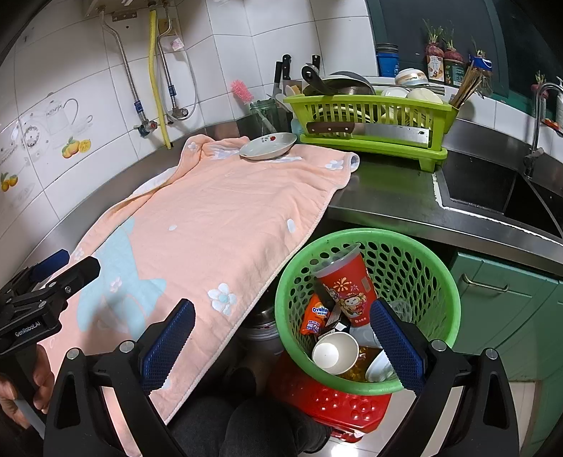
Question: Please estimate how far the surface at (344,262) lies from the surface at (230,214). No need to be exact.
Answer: It comes to 23 cm.

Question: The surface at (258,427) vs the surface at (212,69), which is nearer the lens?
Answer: Going with the surface at (258,427).

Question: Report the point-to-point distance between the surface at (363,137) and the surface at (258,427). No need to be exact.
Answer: Approximately 61 cm.

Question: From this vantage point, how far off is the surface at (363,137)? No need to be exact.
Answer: It's 47 cm away.

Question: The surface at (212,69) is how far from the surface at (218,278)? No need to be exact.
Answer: It's about 73 cm.

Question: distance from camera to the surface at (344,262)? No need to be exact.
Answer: Close to 29 cm.

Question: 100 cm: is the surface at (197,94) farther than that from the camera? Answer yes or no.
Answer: no

